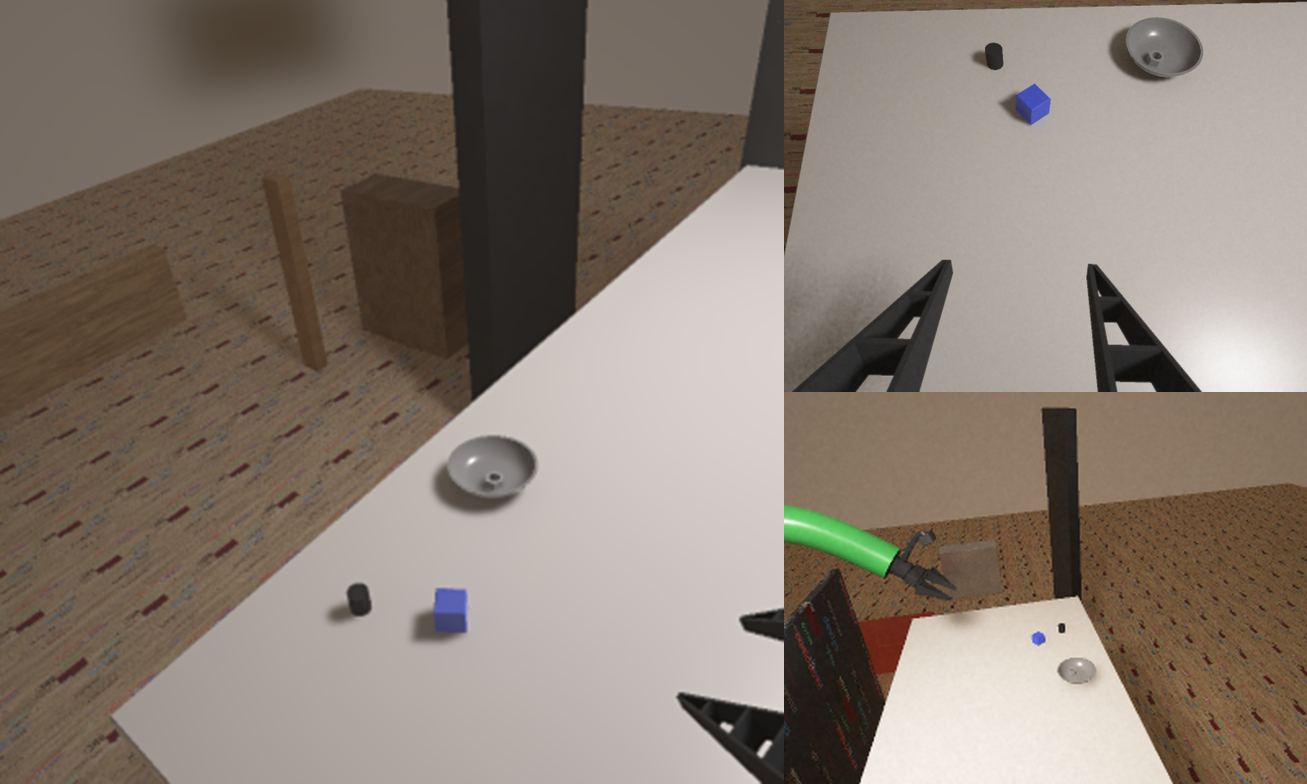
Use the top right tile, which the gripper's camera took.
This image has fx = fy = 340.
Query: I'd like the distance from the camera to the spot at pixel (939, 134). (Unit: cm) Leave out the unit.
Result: 33.1
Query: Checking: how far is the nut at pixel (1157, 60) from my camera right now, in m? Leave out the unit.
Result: 0.372
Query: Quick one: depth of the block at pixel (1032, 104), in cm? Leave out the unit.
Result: 32.3
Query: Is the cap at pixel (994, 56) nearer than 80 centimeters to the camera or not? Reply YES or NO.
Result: YES
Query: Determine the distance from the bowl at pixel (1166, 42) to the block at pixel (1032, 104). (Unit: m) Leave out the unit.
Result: 0.193
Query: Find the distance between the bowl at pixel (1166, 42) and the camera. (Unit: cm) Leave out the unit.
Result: 39.5
